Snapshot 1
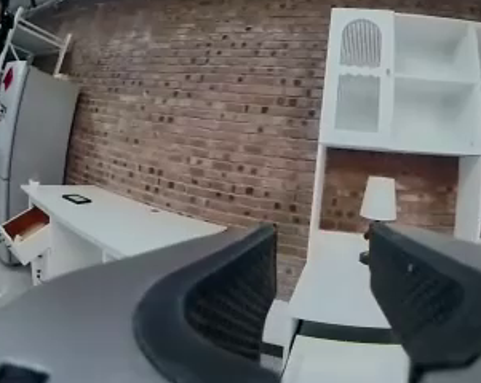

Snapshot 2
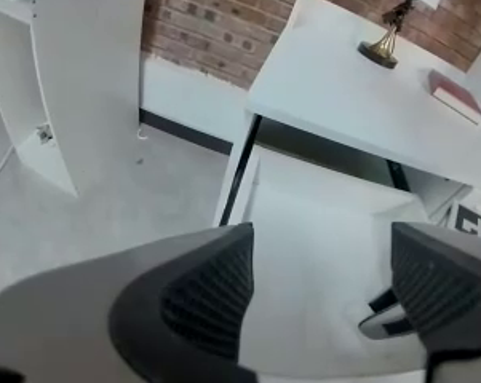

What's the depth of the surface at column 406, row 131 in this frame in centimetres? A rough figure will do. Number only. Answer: 32
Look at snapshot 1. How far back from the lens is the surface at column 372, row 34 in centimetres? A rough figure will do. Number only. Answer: 77
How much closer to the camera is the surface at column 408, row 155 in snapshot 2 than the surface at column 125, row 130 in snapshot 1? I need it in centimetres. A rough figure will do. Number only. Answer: 153
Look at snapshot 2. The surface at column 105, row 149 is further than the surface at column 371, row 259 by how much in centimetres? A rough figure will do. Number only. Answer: 58
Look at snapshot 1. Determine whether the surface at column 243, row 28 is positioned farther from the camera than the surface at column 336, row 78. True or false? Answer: true
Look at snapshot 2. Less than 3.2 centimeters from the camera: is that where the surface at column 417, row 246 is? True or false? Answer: false
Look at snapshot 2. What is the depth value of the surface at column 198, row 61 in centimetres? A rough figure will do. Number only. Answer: 94
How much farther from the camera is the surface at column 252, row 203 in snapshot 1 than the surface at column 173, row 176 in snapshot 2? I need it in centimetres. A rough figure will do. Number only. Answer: 25
